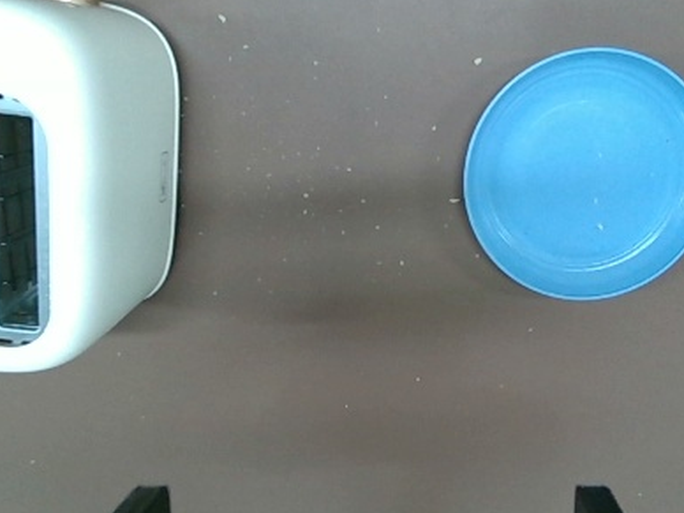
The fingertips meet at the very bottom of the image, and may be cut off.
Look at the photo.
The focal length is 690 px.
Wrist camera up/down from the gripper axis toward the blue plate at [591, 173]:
up
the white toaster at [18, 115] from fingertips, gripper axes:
left 21.1 centimetres; up 11.3 centimetres; forward 22.2 centimetres
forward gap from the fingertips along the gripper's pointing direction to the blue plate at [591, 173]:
39.1 centimetres
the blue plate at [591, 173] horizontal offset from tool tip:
right 14.8 centimetres
